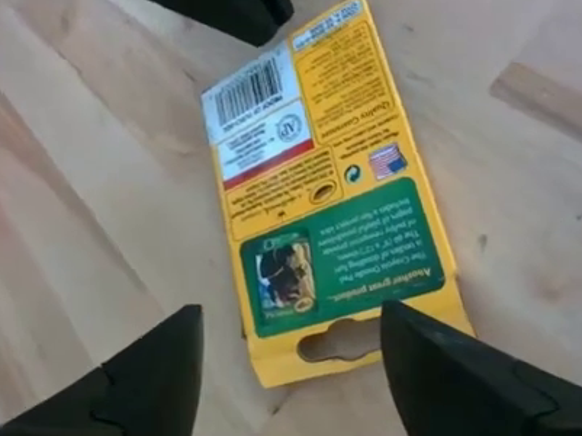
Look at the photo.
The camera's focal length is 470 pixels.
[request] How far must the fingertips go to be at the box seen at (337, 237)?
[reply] 43 mm
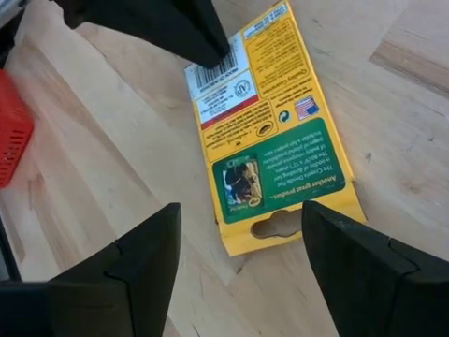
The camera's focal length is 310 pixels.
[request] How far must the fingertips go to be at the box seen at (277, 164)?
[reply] 42 mm
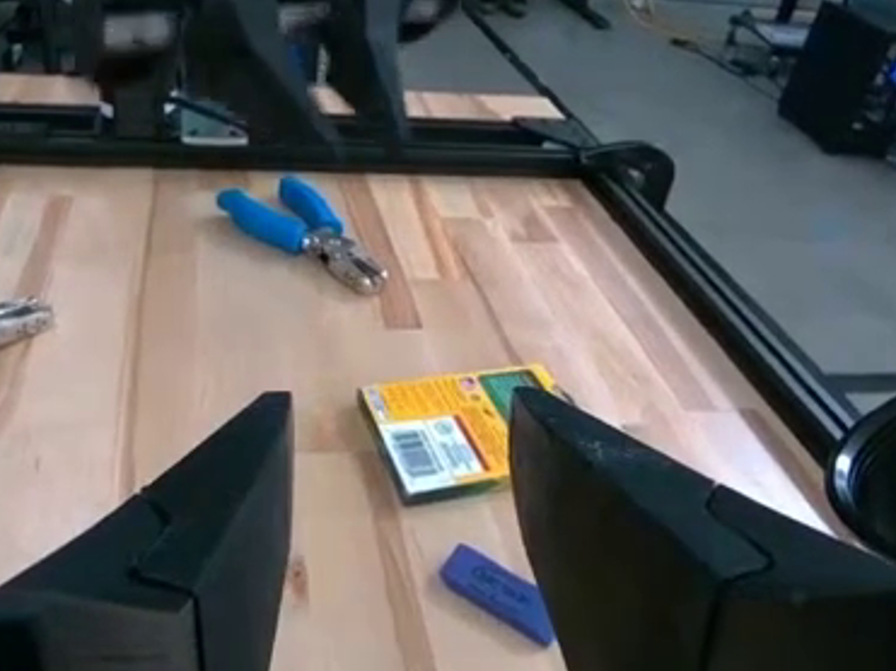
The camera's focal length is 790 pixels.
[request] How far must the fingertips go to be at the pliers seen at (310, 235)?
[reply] 424 mm
